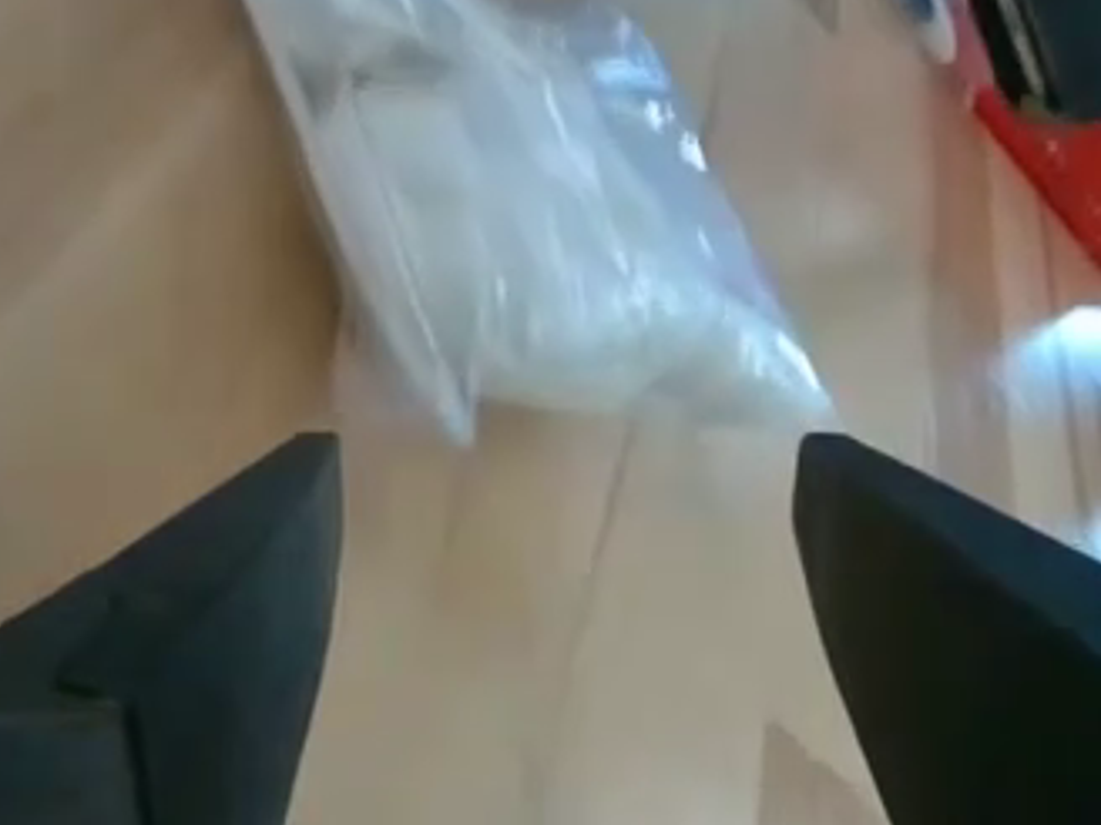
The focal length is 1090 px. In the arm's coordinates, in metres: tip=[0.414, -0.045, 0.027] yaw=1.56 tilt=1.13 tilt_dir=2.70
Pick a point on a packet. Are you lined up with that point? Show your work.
Packet: at (485, 212)
Spot straight below the gripper: (345, 577)
Error right in the image: about 0.004 m
Error up in the image: about 0.048 m
Image right, in the arm's axes = (cos(yaw), sin(yaw)) = (cos(1.56), sin(1.56)) = (0.011, 1.000)
Image up, in the arm's axes = (-sin(yaw), cos(yaw)) = (-1.000, 0.011)
Move = error right * image right + error up * image up = 0.004 * (0.011, 1.000) + 0.048 * (-1.000, 0.011) = (-0.048, 0.005) m
New position = tip + move = (0.414, -0.045) + (-0.048, 0.005) = (0.366, -0.040) m
Length of the move = sqrt((-0.048)^2 + 0.005^2) = 0.048 m
Lined up (within 0.02 m)? 0.048 >= 0.02, so no
